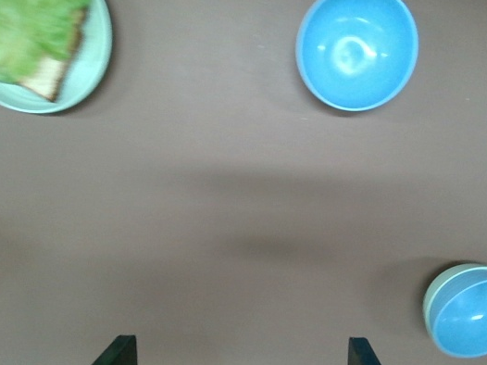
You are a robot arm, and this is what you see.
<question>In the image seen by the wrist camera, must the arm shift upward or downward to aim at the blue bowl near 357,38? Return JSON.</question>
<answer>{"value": "up"}</answer>
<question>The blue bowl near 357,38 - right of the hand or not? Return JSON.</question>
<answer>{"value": true}</answer>
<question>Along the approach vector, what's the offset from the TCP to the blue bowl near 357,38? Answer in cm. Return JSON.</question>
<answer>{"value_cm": 29.7}</answer>
